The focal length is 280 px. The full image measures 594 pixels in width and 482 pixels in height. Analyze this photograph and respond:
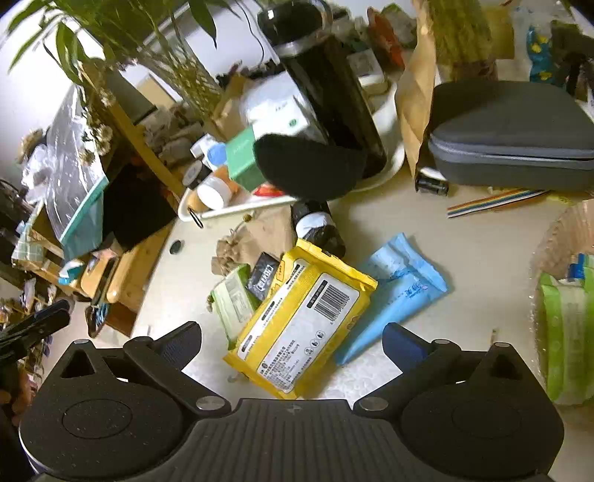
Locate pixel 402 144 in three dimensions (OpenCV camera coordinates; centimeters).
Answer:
(14.4, -15.0, 32.8)

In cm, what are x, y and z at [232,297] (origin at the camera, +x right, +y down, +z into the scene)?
(-7.5, 4.9, 33.5)

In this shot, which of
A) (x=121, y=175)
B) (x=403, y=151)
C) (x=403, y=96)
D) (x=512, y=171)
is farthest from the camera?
(x=121, y=175)

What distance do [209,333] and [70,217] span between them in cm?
67.7

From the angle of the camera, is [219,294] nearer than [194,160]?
Yes

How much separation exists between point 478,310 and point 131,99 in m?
0.96

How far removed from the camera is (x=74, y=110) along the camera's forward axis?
52.9 centimetres

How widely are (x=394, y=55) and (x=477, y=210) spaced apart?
1.716 feet

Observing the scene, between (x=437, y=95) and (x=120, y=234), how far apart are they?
762 mm

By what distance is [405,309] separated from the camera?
9.33 inches

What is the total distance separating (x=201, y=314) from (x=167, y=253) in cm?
19.5

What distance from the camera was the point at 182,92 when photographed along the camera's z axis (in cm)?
45.1

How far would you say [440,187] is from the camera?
11.00 inches

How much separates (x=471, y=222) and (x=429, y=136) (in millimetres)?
101

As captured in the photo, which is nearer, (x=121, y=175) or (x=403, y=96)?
(x=403, y=96)

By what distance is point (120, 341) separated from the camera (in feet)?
3.18

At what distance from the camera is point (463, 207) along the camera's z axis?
0.26 m

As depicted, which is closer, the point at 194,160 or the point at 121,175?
the point at 121,175

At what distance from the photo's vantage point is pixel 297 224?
32.8 centimetres

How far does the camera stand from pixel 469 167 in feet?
0.72

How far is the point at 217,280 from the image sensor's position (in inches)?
15.73

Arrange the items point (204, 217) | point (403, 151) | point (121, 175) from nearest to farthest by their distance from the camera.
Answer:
point (403, 151)
point (204, 217)
point (121, 175)

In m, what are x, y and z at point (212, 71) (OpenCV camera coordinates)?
(-0.328, -0.755, 0.908)
